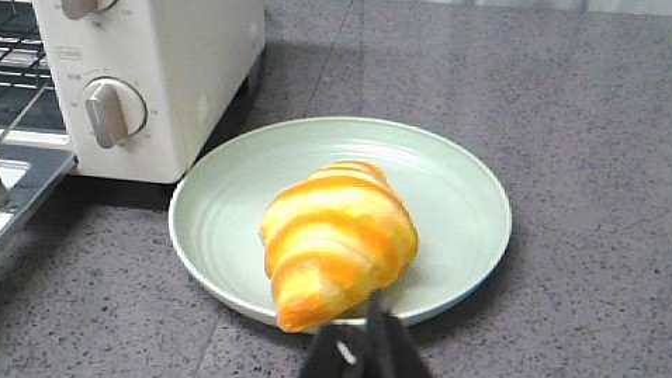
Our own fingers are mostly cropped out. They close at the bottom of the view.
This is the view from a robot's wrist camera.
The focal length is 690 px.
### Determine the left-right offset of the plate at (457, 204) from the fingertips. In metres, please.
right: 0.063 meters

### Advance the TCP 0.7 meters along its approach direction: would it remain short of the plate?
no

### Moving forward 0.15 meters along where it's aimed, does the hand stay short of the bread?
yes

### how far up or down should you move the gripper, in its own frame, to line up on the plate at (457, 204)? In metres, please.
down: 0.092 meters

